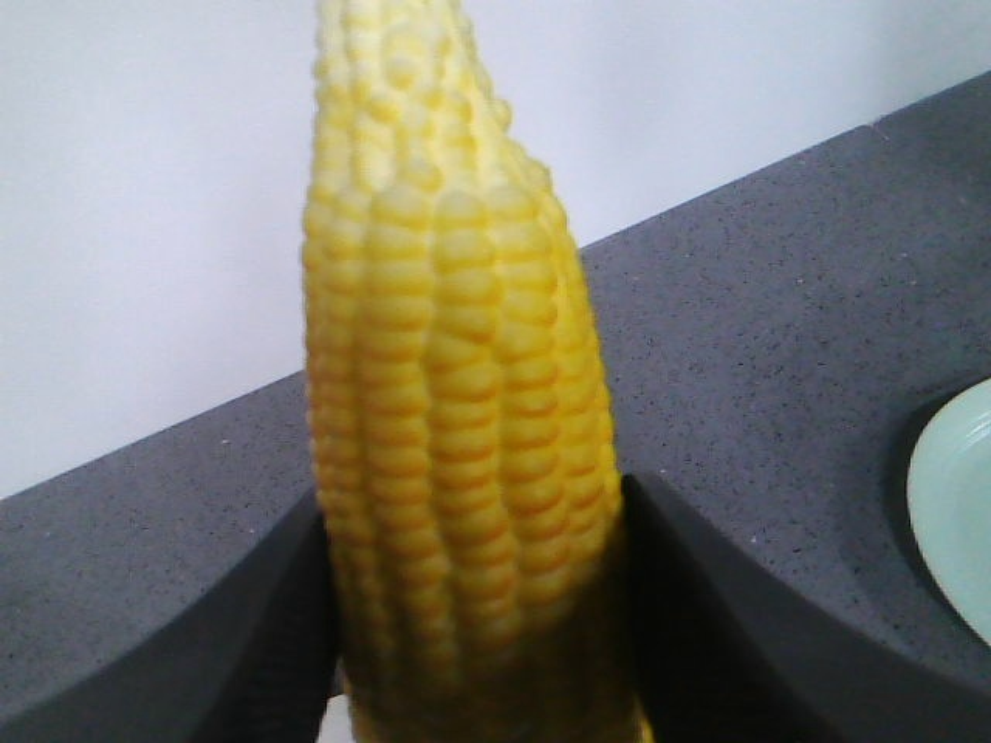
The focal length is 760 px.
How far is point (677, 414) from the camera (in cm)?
50.1
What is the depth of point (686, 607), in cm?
8.8
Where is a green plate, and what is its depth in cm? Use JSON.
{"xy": [951, 457], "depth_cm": 43.0}
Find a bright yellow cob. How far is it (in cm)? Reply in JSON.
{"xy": [462, 424], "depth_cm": 9.0}
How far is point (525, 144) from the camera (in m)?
0.511
